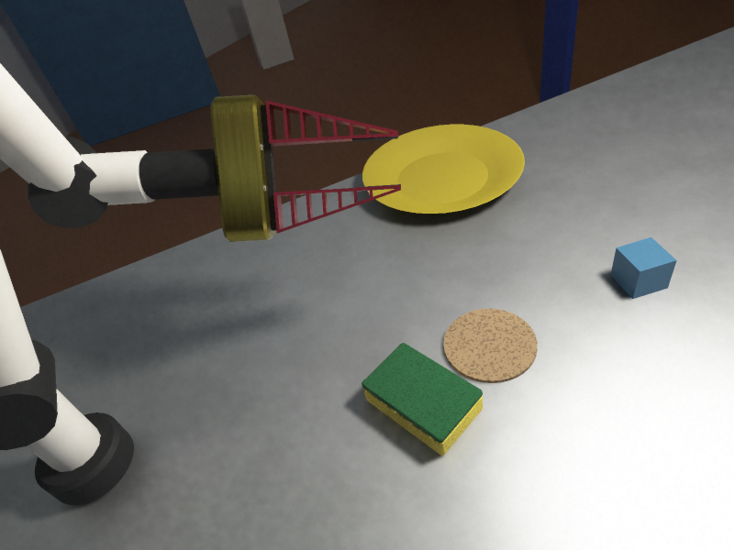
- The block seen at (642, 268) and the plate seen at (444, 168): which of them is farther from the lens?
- Probably the plate.
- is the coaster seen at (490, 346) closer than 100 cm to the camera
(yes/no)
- yes
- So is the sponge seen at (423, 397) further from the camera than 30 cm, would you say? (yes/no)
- yes
